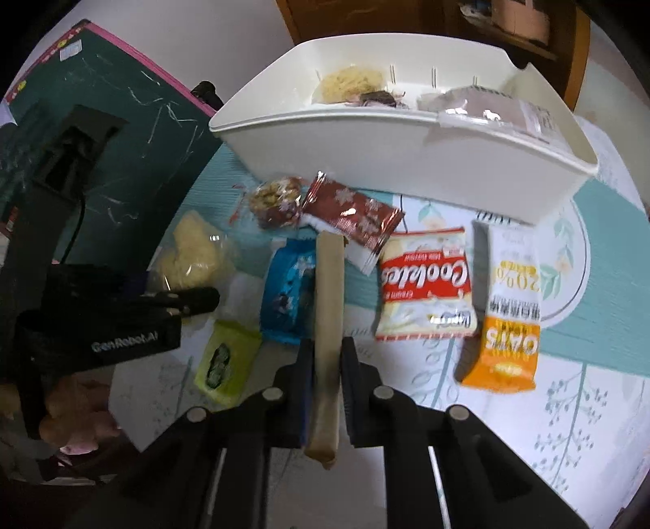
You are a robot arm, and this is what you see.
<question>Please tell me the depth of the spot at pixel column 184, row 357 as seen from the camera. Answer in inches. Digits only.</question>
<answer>7.6</answer>
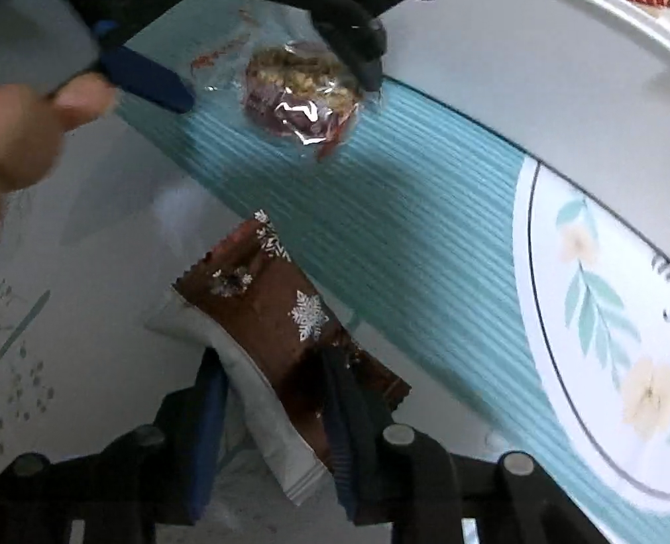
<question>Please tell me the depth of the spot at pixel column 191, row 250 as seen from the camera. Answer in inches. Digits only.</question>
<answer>6.5</answer>
